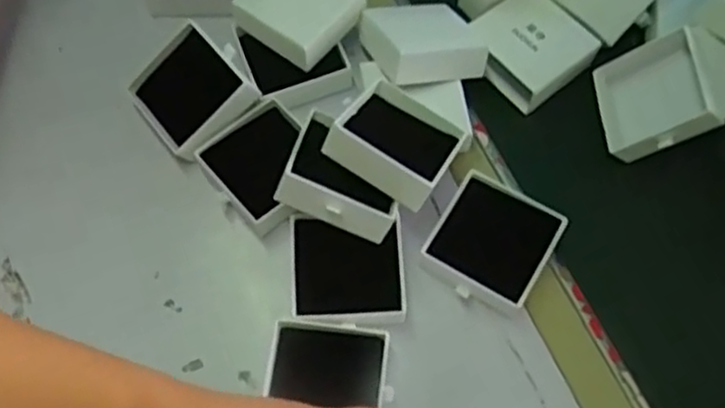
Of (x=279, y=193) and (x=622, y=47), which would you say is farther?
(x=622, y=47)

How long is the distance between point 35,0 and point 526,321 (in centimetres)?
58.3

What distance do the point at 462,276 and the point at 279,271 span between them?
0.502 ft

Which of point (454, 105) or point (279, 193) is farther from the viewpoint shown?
point (454, 105)

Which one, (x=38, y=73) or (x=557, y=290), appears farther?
(x=38, y=73)

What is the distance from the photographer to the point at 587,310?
0.576m

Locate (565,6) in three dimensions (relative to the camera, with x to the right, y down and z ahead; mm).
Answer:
(200, -195, 679)

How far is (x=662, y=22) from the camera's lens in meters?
0.667

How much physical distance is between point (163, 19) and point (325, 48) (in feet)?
0.600

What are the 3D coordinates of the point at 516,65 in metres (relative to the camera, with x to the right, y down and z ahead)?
(0.142, -0.128, 0.638)

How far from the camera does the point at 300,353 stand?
0.550m

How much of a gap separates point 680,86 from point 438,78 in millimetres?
221

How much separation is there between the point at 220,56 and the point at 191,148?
0.085m

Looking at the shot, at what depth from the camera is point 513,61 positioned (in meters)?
0.640

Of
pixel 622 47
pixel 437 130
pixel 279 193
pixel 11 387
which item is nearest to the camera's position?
pixel 11 387

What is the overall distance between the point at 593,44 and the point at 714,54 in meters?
0.104

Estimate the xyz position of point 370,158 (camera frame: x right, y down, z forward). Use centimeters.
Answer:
(0.6, -3.5, 53.0)

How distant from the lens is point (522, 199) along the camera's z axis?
0.579m

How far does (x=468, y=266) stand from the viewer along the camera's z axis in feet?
1.833

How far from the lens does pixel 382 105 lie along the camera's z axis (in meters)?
0.587

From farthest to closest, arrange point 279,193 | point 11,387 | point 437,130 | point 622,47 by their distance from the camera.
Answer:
point 622,47 → point 437,130 → point 279,193 → point 11,387

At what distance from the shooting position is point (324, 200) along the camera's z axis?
0.512m

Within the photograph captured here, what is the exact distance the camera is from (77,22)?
68.5cm
